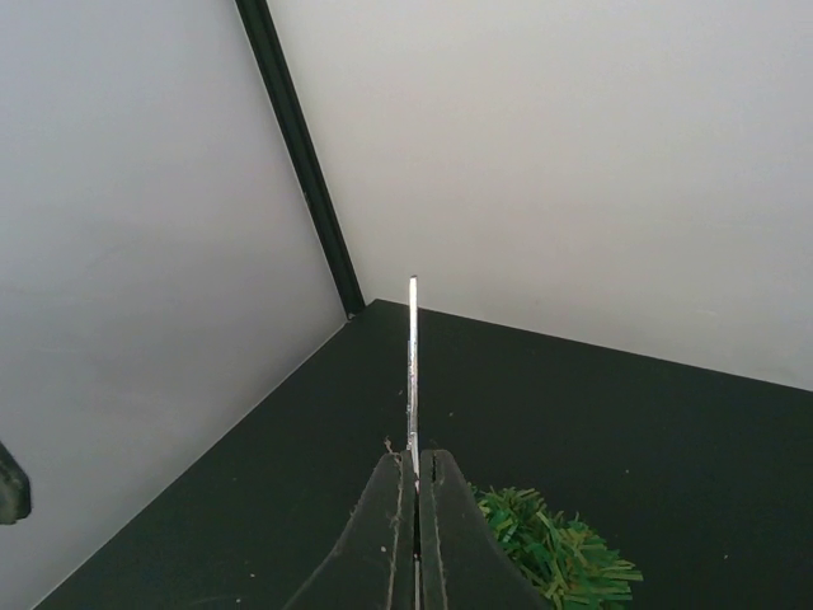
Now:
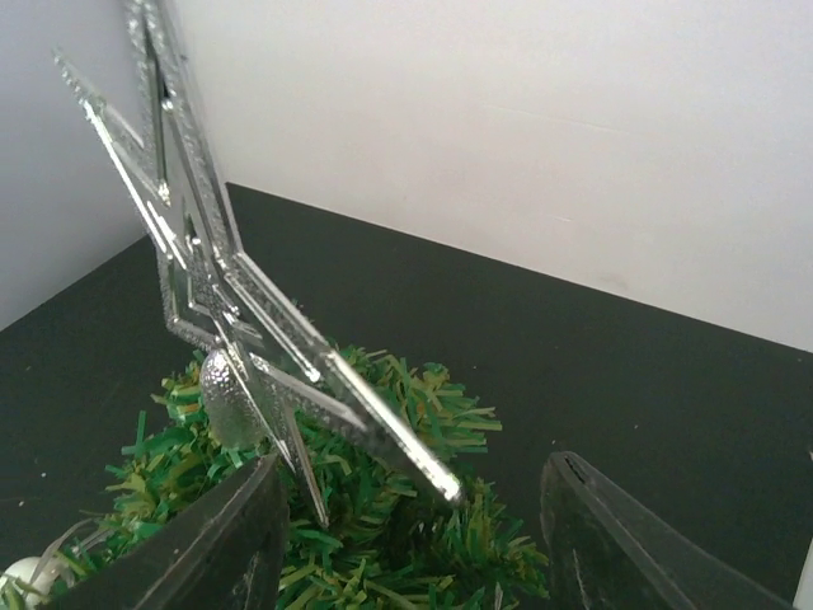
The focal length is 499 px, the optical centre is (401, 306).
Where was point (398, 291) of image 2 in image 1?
[542, 394]
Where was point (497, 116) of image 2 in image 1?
[621, 224]
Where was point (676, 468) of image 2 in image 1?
out of view
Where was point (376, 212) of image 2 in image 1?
[513, 316]
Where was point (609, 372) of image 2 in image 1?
[786, 476]
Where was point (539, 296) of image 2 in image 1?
[691, 391]
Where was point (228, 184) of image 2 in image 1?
[377, 301]
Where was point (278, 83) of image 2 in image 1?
[416, 216]
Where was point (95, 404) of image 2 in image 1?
[287, 512]
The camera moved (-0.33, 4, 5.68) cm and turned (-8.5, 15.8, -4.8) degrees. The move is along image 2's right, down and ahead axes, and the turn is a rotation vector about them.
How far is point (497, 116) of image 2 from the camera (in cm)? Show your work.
In image 1: (621, 224)
Lens distortion: small
Corrected for the turn = (621, 224) rotated by (8.5, -15.8, 4.8) degrees = (484, 168)
Shift in y = 168 − 116 = 52 px
Pixels from centre = 168 − 306 = -138 px
Depth = (focal length × move down − pixels from centre × move ahead) ÷ shift = (499 × 4 − (-138) × 5.68) ÷ 52 = (1996 − (-783.84)) ÷ 52 = 2779.84 ÷ 52 = 53.5 cm
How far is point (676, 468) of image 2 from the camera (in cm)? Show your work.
In image 1: out of view, so can't triangulate
Estimated depth ≈ 42.6 cm
